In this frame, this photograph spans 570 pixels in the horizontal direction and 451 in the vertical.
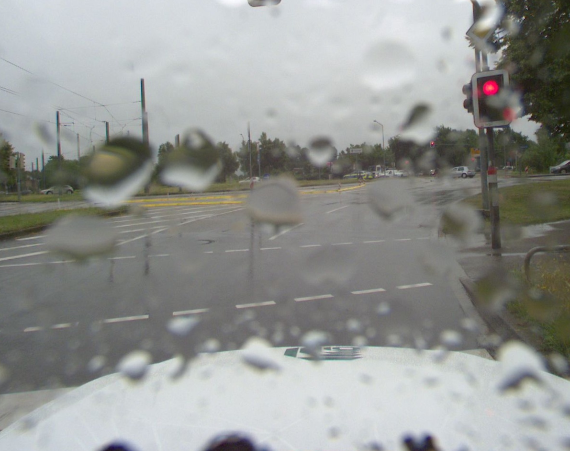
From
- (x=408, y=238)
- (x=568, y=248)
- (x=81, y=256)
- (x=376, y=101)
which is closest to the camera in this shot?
(x=568, y=248)

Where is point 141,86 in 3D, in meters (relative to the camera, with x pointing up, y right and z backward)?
(10.43, -10.63, -34.73)

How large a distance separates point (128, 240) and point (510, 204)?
12.1m

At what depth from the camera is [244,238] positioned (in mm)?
21115

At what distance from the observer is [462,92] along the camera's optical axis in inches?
325

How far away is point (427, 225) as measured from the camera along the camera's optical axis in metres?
12.3

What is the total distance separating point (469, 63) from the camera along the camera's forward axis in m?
8.11

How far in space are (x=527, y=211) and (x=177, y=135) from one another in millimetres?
24466

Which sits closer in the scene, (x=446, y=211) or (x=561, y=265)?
(x=561, y=265)

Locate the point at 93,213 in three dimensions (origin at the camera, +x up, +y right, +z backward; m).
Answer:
(0.52, -6.56, -16.69)

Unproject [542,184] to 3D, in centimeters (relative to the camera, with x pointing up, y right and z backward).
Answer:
(240, 1518, -2611)

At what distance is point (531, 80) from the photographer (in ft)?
49.2

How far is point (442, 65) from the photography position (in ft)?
26.9

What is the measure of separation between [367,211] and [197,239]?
35.9 meters

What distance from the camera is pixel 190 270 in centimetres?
747

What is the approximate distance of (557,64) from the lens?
14420 mm

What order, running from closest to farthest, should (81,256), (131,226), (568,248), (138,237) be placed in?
(568,248), (81,256), (138,237), (131,226)

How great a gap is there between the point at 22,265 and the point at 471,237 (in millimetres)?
8814

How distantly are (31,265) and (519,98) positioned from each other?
16832 mm

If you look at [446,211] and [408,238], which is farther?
[446,211]

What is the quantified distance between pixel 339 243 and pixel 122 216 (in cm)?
1010

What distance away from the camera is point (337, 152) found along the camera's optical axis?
45.0 meters

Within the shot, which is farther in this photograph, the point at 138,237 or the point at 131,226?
the point at 131,226
